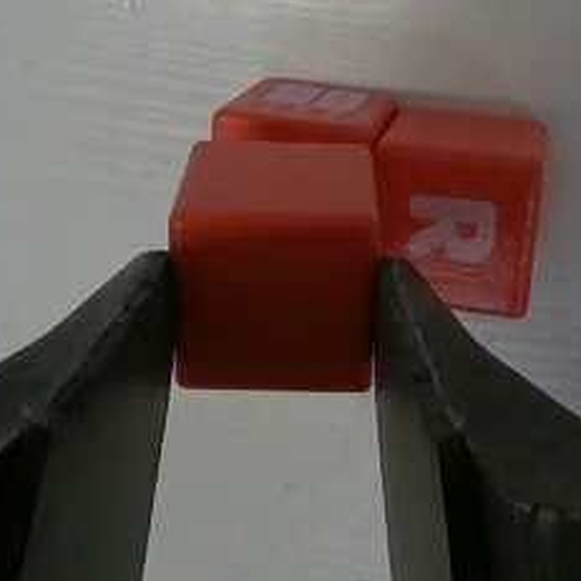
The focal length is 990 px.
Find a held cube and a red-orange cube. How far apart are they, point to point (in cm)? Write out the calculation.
Held cube: at (300, 106), depth ≈ 18.4 cm
Red-orange cube: at (275, 267), depth ≈ 14.2 cm
Gap in the image plane ≈ 2.5 cm
Depth gap = 18.4 - 14.2 = 4.2 cm
Distance = √(gap in the image plane² + depth gap²) = √(2.5² + 4.2²) = 4.9 cm
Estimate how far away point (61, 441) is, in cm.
8.4
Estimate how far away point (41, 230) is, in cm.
22.8
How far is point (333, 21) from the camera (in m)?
0.198
